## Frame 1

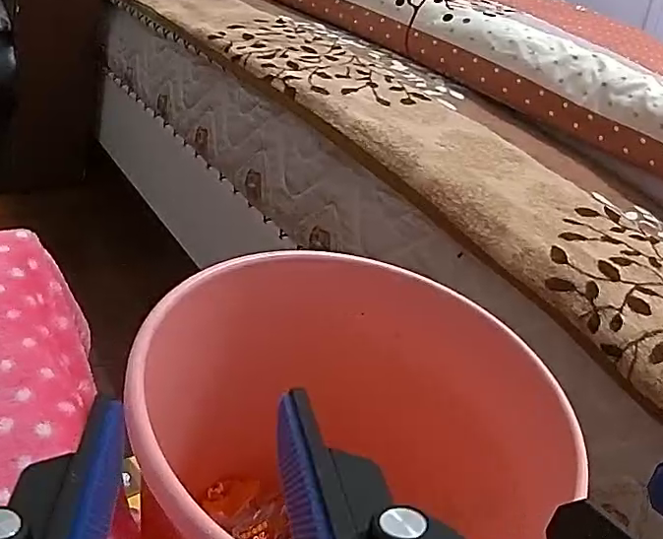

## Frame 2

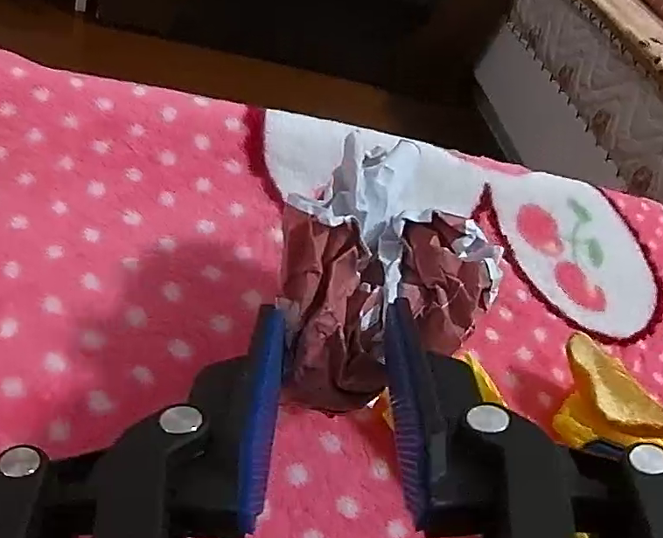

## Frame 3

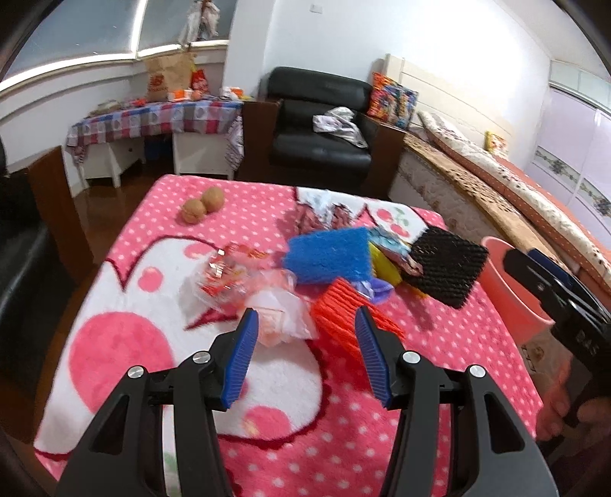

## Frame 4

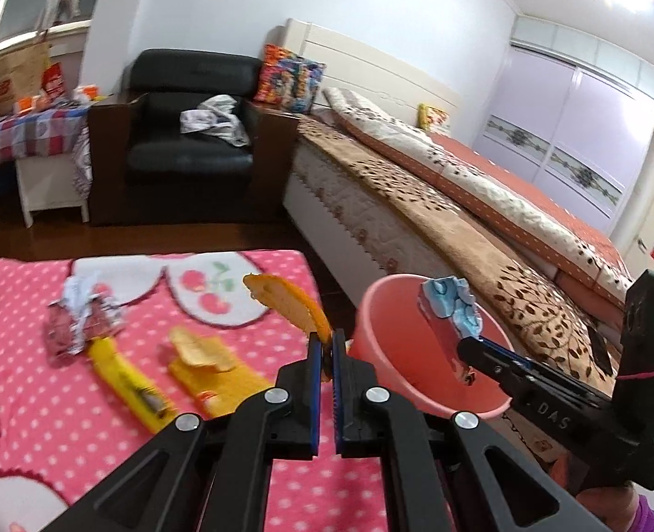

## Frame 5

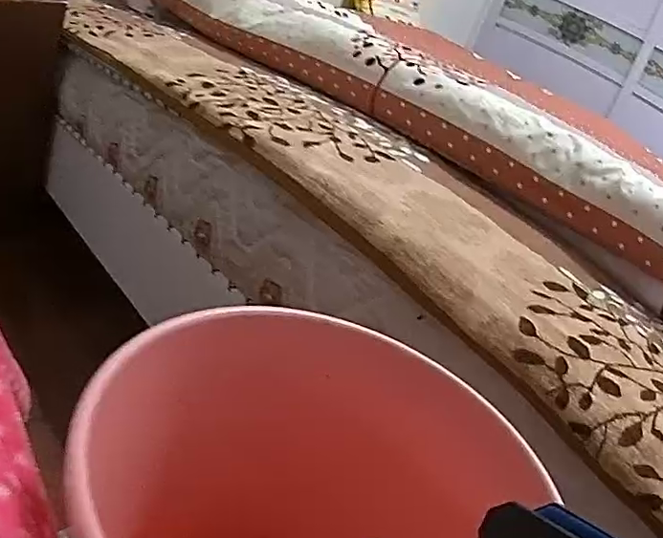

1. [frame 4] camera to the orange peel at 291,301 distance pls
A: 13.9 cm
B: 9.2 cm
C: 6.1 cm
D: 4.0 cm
A: 13.9 cm
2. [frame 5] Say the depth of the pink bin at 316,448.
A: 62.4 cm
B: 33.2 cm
B: 33.2 cm
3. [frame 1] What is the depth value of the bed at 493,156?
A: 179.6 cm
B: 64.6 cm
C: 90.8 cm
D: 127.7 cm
B: 64.6 cm
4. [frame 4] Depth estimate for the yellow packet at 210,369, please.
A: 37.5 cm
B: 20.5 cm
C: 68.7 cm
B: 20.5 cm
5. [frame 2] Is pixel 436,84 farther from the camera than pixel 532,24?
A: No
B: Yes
B: Yes
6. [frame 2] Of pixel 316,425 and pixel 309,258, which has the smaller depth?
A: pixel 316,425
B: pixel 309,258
B: pixel 309,258
